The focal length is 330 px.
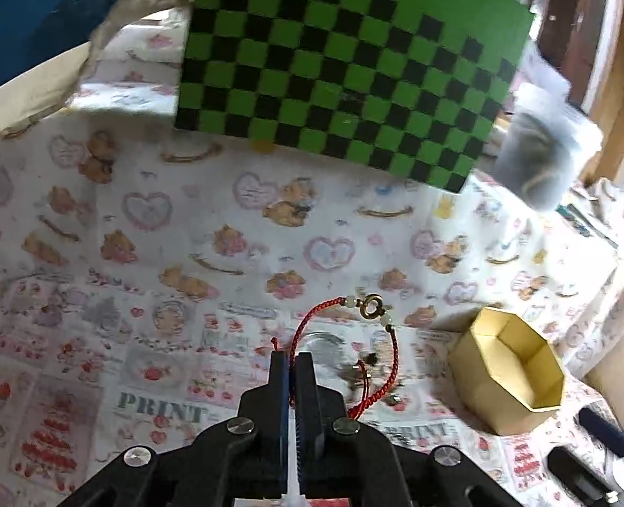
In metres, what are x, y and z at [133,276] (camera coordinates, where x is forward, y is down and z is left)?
(0.229, 0.016, 0.138)

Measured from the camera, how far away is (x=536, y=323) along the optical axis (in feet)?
1.069

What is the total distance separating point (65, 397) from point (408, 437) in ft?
0.751

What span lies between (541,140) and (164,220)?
1.014ft

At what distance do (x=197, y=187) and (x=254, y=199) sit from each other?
0.037 m

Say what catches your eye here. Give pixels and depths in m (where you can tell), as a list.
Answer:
- green checkered board (341, 58): 0.137 m
- red cord bracelet (344, 342)
- wooden doorway (571, 21)
- desk (21, 374): 0.141 m

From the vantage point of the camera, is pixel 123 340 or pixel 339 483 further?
pixel 123 340

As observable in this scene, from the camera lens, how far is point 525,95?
22.4 cm

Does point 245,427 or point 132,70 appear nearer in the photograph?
point 245,427

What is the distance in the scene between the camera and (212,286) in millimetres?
244

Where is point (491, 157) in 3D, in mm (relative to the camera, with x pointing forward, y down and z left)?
(305, -105, -193)

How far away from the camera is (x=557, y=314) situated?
0.316 m

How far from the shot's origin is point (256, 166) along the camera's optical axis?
0.626ft

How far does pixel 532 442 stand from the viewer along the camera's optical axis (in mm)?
211

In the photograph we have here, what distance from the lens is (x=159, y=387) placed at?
17.3 centimetres

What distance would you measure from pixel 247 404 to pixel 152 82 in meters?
0.271

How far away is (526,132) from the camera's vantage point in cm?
23.4

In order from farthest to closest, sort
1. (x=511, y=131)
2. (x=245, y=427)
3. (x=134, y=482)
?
(x=511, y=131) > (x=245, y=427) > (x=134, y=482)
